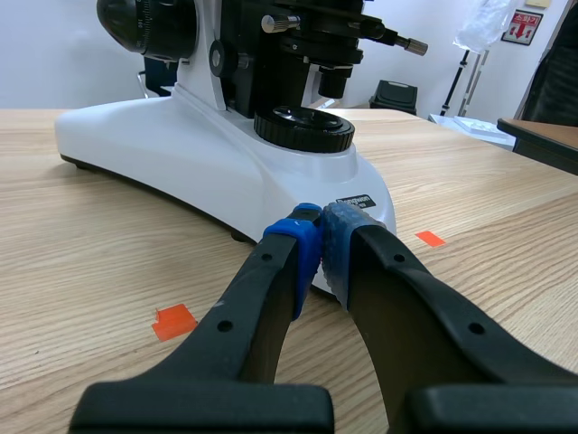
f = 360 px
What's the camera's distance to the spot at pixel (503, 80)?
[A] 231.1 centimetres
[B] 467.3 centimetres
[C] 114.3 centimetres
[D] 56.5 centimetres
[A]
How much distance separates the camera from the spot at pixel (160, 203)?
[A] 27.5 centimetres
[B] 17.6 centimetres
[A]
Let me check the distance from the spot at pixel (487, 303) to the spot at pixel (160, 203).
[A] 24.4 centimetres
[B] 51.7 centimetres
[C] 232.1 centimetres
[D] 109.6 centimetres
[A]
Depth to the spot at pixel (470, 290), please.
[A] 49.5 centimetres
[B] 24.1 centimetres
[B]
